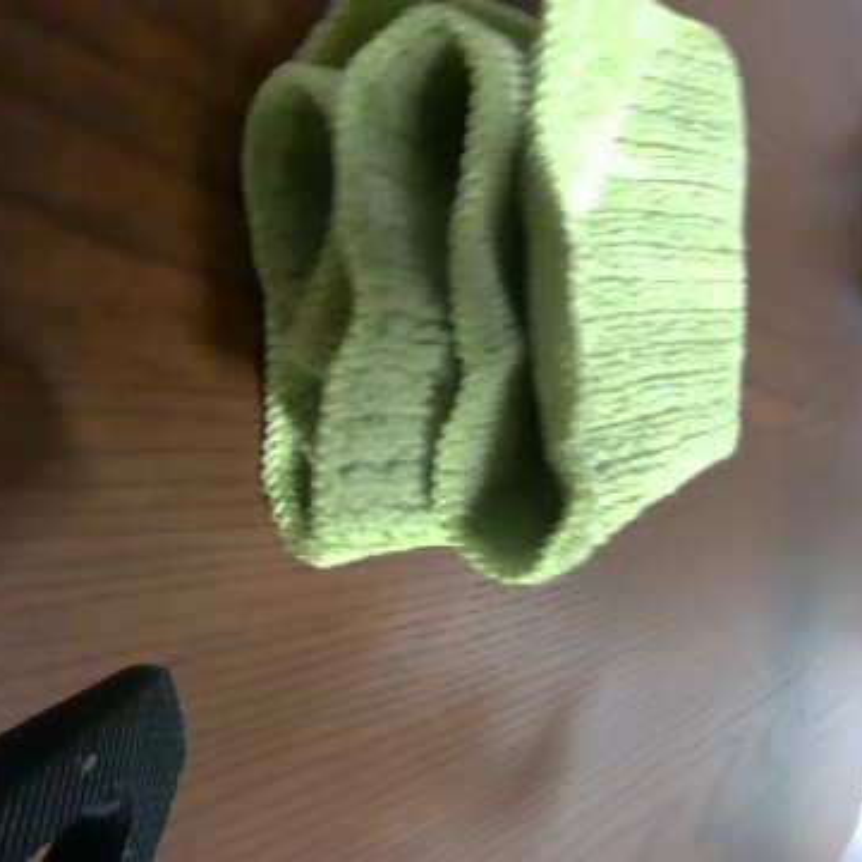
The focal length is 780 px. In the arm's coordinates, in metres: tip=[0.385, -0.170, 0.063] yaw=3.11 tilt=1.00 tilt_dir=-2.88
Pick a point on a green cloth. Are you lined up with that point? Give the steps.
Green cloth: at (499, 152)
Going straight down, the gripper lands at: (170, 572)
Error right in the image: about 0.028 m
Error up in the image: about 0.070 m
Image right, in the arm's axes = (cos(yaw), sin(yaw)) = (cos(3.11), sin(3.11)) = (-1.000, 0.032)
Image up, in the arm's axes = (-sin(yaw), cos(yaw)) = (-0.032, -1.000)
Move = error right * image right + error up * image up = 0.028 * (-1.000, 0.032) + 0.070 * (-0.032, -1.000) = (-0.030, -0.069) m
New position = tip + move = (0.385, -0.170) + (-0.030, -0.069) = (0.355, -0.239) m
Length of the move = sqrt((-0.030)^2 + (-0.069)^2) = 0.075 m
Lined up (within 0.02 m)? 0.075 >= 0.02, so no
